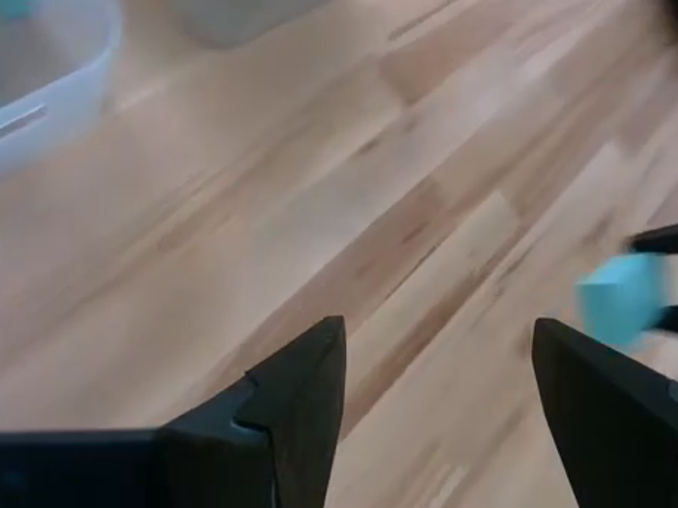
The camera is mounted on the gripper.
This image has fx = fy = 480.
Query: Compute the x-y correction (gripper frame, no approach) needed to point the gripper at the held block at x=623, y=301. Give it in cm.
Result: right by 7.4cm, then down by 2.5cm
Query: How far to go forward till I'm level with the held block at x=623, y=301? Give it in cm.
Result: roughly 7.5cm
